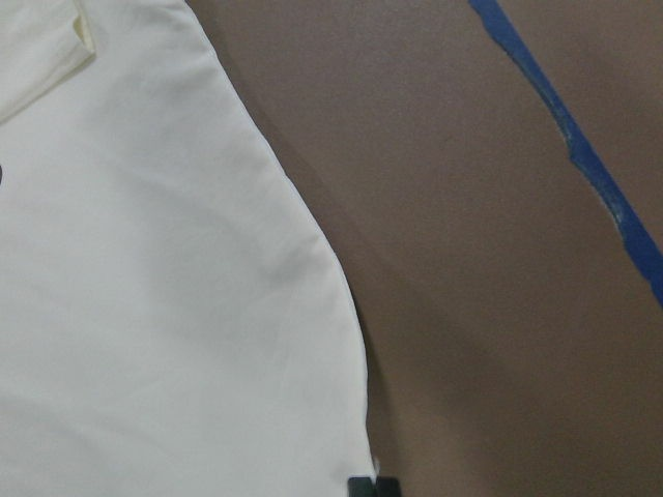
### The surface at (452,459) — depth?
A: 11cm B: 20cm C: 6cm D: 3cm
B

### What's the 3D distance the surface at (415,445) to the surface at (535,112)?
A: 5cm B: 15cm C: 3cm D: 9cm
B

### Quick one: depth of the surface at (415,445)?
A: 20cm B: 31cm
A

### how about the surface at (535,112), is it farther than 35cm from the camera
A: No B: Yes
A

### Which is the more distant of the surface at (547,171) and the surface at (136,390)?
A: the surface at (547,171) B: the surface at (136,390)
B

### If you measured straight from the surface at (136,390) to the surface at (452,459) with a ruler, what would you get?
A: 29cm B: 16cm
B

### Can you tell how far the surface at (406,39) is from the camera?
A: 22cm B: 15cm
A

